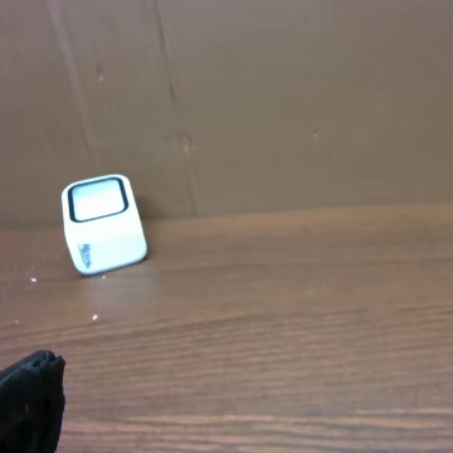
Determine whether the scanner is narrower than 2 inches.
no

